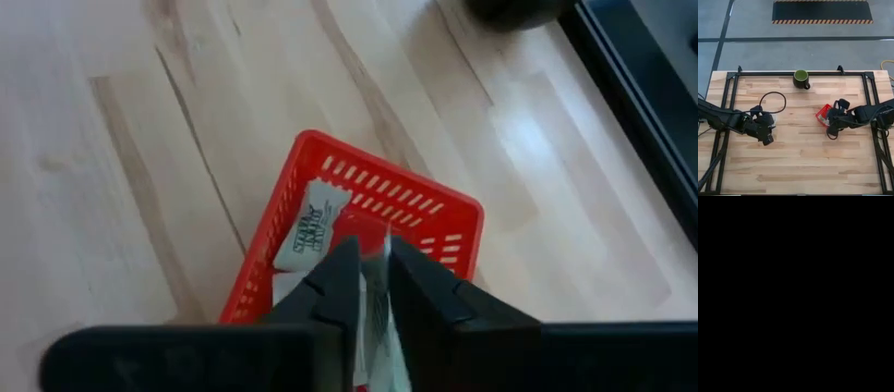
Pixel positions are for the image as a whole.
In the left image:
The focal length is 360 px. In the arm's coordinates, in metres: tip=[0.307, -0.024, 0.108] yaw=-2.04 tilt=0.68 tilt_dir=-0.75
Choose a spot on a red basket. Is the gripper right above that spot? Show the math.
Red basket: pixel (431, 212)
Spot straight below the gripper: (323, 278)
Gap right in the image ≈ 0.059 m
Gap up in the image ≈ 0.038 m
Image right, in the arm's axes = (cos(yaw), sin(yaw)) = (cos(-2.04), sin(-2.04)) = (-0.452, -0.892)
Image up, in the arm's axes = (-sin(yaw), cos(yaw)) = (0.892, -0.452)
Move = gap right · image right + gap up · image up = 0.059 · (-0.452, -0.892) + 0.038 · (0.892, -0.452) = (0.007, -0.070) m
Target = tip + move = (0.307, -0.024) + (0.007, -0.070) = (0.314, -0.094) m
Distance to move = √(0.007² + (-0.070)²) = 0.070 m
Lined up (within 0.02 m)? 0.070 ≥ 0.02, so no
